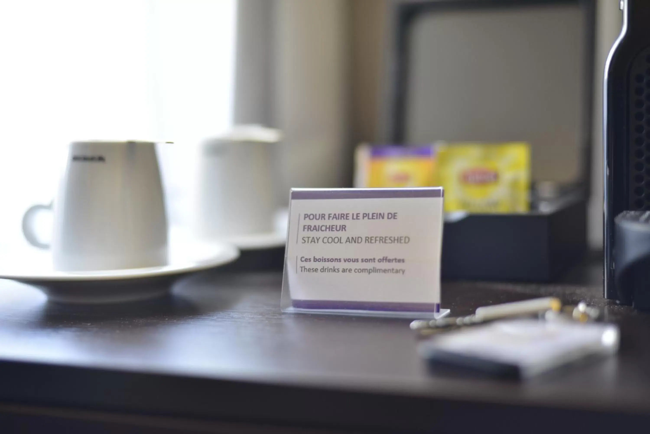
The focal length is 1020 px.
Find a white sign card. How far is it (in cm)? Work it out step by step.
Pixel: (363, 251)
Endpoints: (285, 256), (441, 246)
Size in pixels = √((441 - 285)² + (256 - 246)²) = 156 px
Actual size ≈ 9.2 cm
Distance from the camera = focal length · actual size / size in pixels = 1020 · 9.2 / 156 = 60.2 cm
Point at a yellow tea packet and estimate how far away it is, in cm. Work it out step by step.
Pixel: (485, 176)
Endpoints: (437, 172), (530, 181)
Size in pixels = √((530 - 437)² + (181 - 172)²) = 93 px
Actual size ≈ 7.6 cm
Distance from the camera = focal length · actual size / size in pixels = 1020 · 7.6 / 93 = 83.4 cm
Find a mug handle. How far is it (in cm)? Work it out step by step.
Pixel: (30, 225)
Endpoints: (33, 245), (34, 205)
Size in pixels = √((34 - 33)² + (245 - 205)²) = 40 px
Actual size ≈ 2.7 cm
Distance from the camera = focal length · actual size / size in pixels = 1020 · 2.7 / 40 = 68.8 cm
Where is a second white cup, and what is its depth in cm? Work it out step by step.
Pixel: (236, 184)
Endpoints: (222, 237), (251, 125)
Size in pixels = √((251 - 222)² + (237 - 125)²) = 116 px
Actual size ≈ 9.2 cm
Distance from the camera = focal length · actual size / size in pixels = 1020 · 9.2 / 116 = 80.9 cm
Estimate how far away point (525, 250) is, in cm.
70.7
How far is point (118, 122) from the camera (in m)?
0.929
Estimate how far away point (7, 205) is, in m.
0.817
